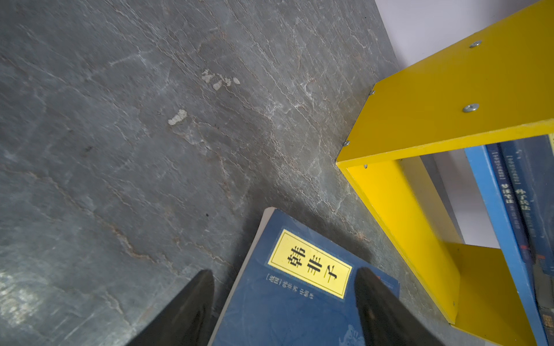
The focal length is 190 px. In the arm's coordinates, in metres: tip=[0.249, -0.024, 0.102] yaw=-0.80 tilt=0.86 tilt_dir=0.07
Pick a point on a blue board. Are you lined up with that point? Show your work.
Blue board: at (477, 156)
Spot straight below the gripper: (213, 248)
Gap right in the image ≈ 0.173 m
Gap up in the image ≈ 0.072 m
Image right, in the arm's axes = (cos(yaw), sin(yaw)) = (cos(-0.80), sin(-0.80)) = (0.697, -0.717)
Image up, in the arm's axes = (-sin(yaw), cos(yaw)) = (0.717, 0.697)
Move = gap right × image right + gap up × image up = 0.173 × (0.697, -0.717) + 0.072 × (0.717, 0.697) = (0.172, -0.074) m
New position = tip + move = (0.249, -0.024) + (0.172, -0.074) = (0.421, -0.098) m
Distance to move = √(0.172² + (-0.074)²) = 0.187 m
Lined up (within 0.02 m)? 0.187 ≥ 0.02, so no
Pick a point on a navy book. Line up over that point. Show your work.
Navy book: at (291, 300)
Spot straight below the gripper: (213, 248)
Gap right in the image ≈ 0.058 m
Gap up in the image ≈ -0.042 m
Image right, in the arm's axes = (cos(yaw), sin(yaw)) = (cos(-0.80), sin(-0.80)) = (0.697, -0.717)
Image up, in the arm's axes = (-sin(yaw), cos(yaw)) = (0.717, 0.697)
Move = gap right × image right + gap up × image up = 0.058 × (0.697, -0.717) + (-0.042) × (0.717, 0.697) = (0.010, -0.071) m
New position = tip + move = (0.249, -0.024) + (0.010, -0.071) = (0.259, -0.095) m
Distance to move = √(0.010² + (-0.071)²) = 0.072 m
Lined up to begin with (within 0.02 m)? 0.072 ≥ 0.02, so no
